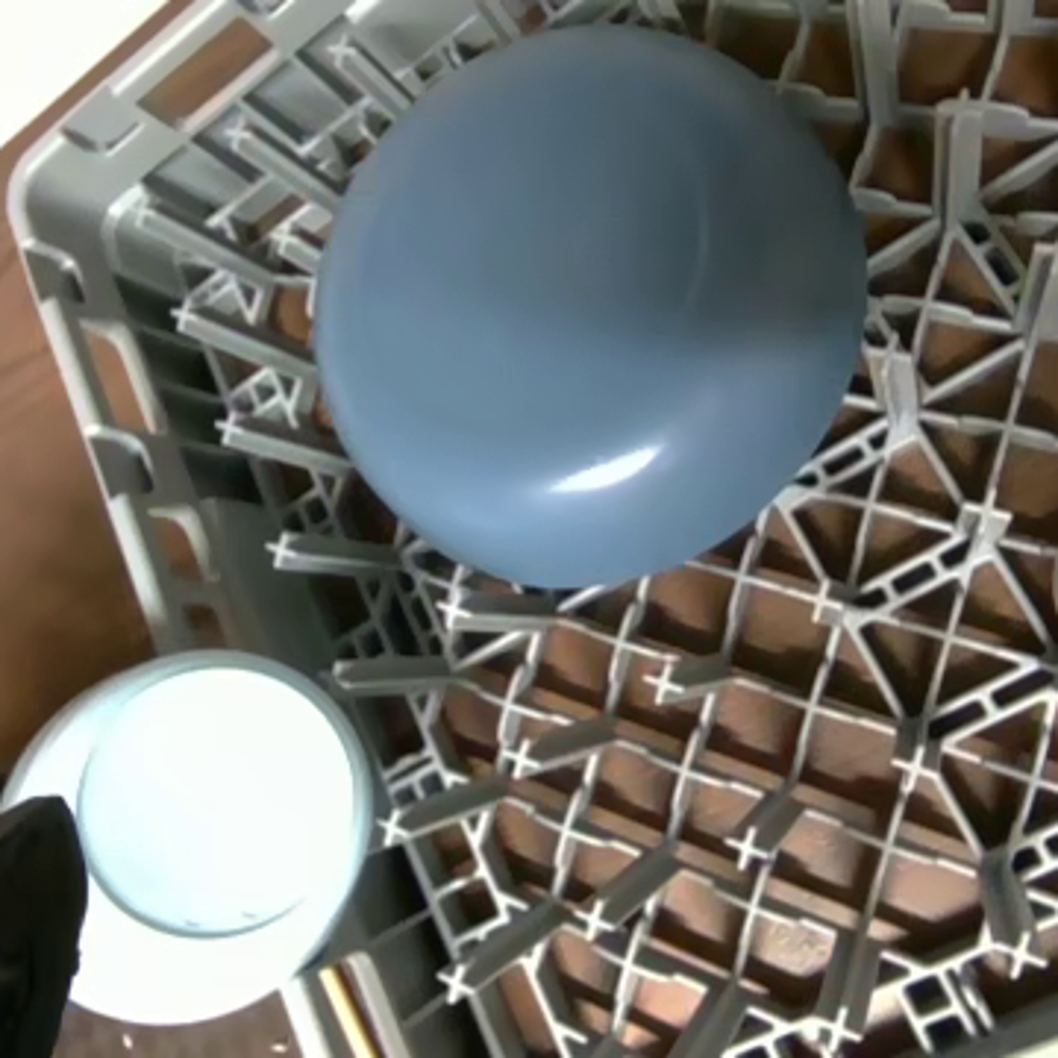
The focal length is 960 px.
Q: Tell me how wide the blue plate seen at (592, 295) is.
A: 18.4cm
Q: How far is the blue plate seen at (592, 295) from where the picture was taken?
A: 29.1cm
